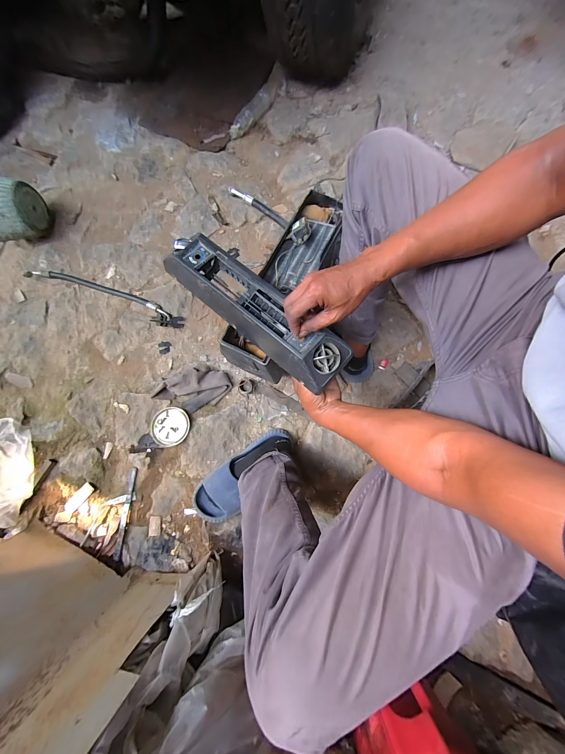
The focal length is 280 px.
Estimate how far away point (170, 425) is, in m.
0.768
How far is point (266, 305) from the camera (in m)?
0.456
